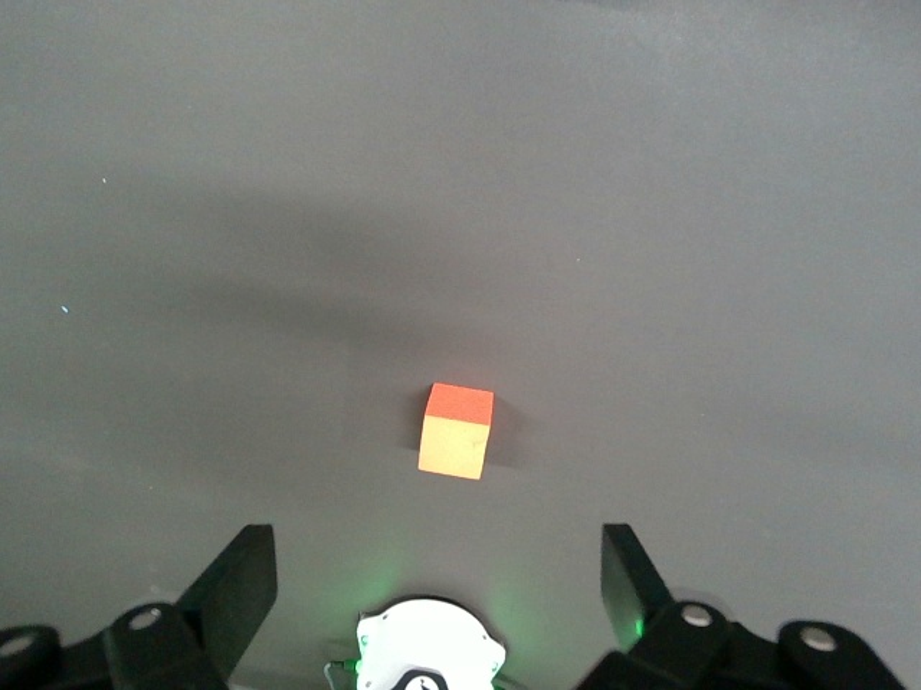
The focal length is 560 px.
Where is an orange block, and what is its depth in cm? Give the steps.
Pixel: (458, 413)
Edge pixels: (448, 475), (463, 387)
Span in pixels = √((463 − 448)² + (475 − 387)²) = 89 px
Actual span ≈ 8.4 cm
Depth = focal length × actual span / span in pixels = 560 × 8.4 / 89 = 52.9 cm
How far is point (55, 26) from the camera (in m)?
0.443
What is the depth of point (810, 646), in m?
0.094
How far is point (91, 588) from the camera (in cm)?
72.4
